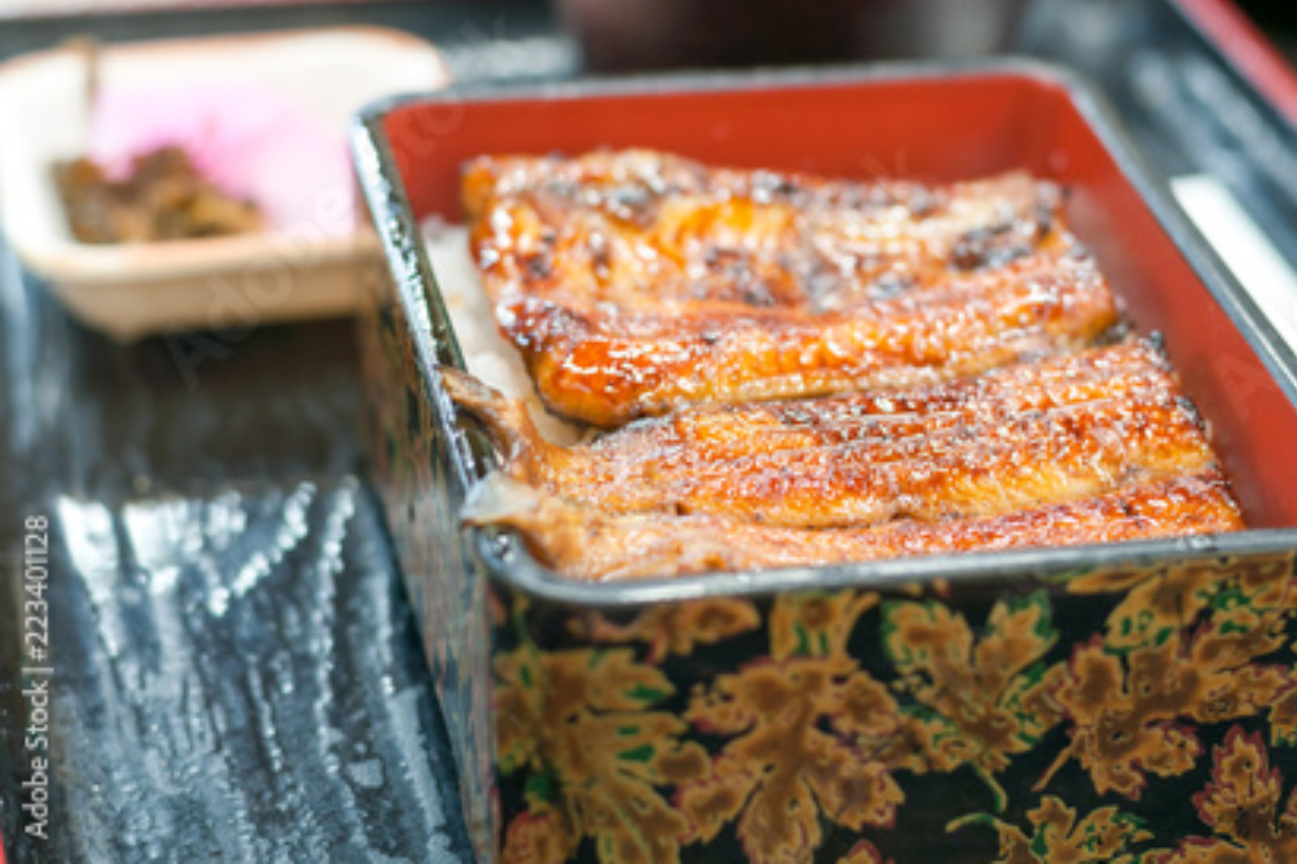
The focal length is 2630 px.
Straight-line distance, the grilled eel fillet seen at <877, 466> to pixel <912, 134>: 0.116 m.
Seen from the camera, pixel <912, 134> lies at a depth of 0.533 m.
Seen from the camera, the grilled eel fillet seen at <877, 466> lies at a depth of 0.436 m.
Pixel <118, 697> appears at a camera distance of 0.472 m.
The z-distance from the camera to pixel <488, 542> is 0.391 m.
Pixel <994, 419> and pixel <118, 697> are 0.165 m apart.
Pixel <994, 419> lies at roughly 0.448 m from the camera.
